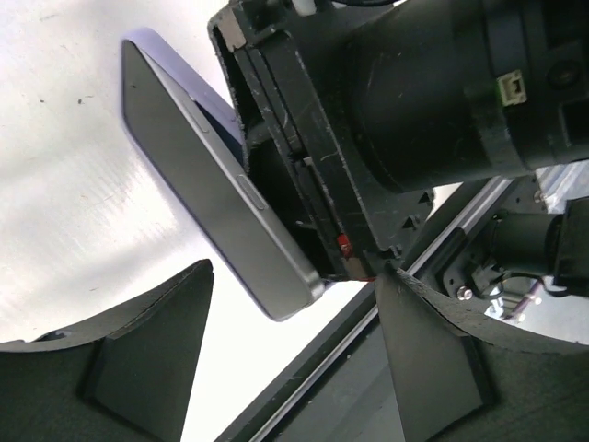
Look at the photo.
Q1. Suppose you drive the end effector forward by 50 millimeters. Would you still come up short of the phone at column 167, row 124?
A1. yes

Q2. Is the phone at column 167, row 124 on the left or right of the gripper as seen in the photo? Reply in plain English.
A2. Relative to the gripper, the phone at column 167, row 124 is on the left.

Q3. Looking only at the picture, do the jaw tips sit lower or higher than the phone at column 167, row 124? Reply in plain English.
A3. In the picture, the jaw tips appear lower than the phone at column 167, row 124.

